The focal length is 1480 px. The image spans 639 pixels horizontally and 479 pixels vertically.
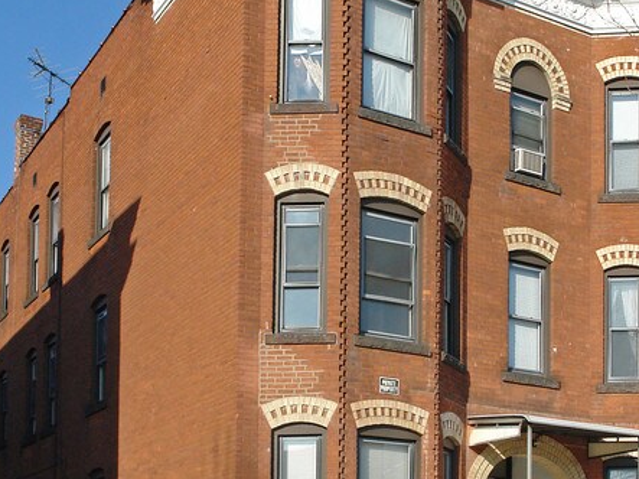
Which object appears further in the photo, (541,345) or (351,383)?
(541,345)

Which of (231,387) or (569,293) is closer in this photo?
(231,387)

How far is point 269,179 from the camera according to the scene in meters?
20.5

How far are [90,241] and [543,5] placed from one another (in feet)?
31.7

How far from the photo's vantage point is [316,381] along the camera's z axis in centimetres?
1999

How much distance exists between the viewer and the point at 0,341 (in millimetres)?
36245

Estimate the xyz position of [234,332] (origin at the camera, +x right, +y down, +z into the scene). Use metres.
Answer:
(-1.15, 1.26, 20.05)

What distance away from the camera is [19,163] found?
37080 millimetres

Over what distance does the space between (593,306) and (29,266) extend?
14405 mm

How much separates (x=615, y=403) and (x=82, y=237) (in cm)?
1089

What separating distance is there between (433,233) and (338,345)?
2329mm

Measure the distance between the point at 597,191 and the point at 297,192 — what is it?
6.26 meters

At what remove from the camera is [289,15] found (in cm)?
2105

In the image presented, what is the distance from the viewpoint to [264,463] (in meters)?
19.8

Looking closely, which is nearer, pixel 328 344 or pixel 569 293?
pixel 328 344

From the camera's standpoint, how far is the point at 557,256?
23869 mm

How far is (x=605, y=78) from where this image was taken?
24.7 meters

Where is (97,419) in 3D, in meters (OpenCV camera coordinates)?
(-3.94, 3.19, 26.41)

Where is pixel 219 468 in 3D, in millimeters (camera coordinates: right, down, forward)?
(-1345, 3091, 20088)

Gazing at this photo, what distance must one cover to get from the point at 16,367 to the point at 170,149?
11916 mm

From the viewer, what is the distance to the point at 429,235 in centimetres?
2112
